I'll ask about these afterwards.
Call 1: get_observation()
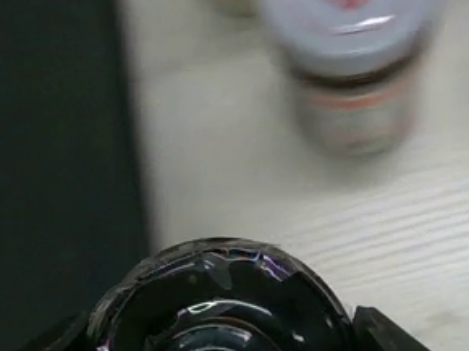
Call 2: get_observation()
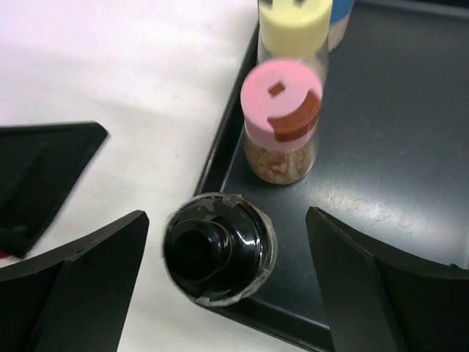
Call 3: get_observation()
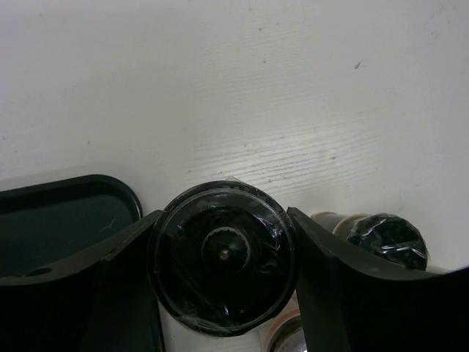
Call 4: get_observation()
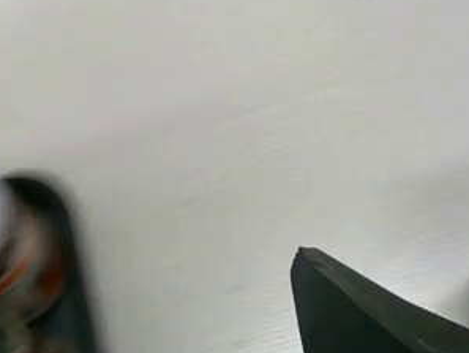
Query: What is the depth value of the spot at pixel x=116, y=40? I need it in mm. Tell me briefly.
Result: The depth of the spot at pixel x=116, y=40 is 424mm.
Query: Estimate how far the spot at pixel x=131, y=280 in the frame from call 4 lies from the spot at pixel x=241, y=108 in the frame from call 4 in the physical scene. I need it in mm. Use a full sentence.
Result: The spot at pixel x=241, y=108 in the frame from call 4 and the spot at pixel x=131, y=280 in the frame from call 4 are 125mm apart.
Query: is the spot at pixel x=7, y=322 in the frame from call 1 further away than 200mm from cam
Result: yep
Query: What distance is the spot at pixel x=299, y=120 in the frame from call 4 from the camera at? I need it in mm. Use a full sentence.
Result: From the lens, the spot at pixel x=299, y=120 in the frame from call 4 is about 380mm away.
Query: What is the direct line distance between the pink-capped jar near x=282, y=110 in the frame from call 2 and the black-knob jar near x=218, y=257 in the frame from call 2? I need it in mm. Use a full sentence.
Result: The 3D distance between the pink-capped jar near x=282, y=110 in the frame from call 2 and the black-knob jar near x=218, y=257 in the frame from call 2 comes to 88mm.
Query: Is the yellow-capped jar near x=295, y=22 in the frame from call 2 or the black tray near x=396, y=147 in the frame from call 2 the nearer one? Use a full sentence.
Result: In the depth comparison of the yellow-capped jar near x=295, y=22 in the frame from call 2 and the black tray near x=396, y=147 in the frame from call 2, the closer one is the yellow-capped jar.
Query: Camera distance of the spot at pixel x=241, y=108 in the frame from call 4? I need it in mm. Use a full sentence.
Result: The spot at pixel x=241, y=108 in the frame from call 4 has a depth from the camera of 389mm.
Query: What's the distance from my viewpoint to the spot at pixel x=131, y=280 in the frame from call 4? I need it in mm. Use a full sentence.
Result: The estimated depth of the spot at pixel x=131, y=280 in the frame from call 4 from the camera is 349mm.
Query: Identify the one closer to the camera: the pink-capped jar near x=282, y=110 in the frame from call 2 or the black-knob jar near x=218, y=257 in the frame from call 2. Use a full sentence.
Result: Looking at the pink-capped jar near x=282, y=110 in the frame from call 2 and the black-knob jar near x=218, y=257 in the frame from call 2, the camera sits closer to the black-knob jar.
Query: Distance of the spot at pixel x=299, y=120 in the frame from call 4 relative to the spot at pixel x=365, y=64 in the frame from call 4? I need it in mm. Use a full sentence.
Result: From the spot at pixel x=365, y=64 in the frame from call 4 to the spot at pixel x=299, y=120 in the frame from call 4 it is 54mm.
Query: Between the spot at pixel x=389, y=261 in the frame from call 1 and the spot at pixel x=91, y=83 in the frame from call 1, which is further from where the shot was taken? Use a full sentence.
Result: Of the two, the spot at pixel x=91, y=83 in the frame from call 1 and the spot at pixel x=389, y=261 in the frame from call 1, the farther is the spot at pixel x=91, y=83 in the frame from call 1.
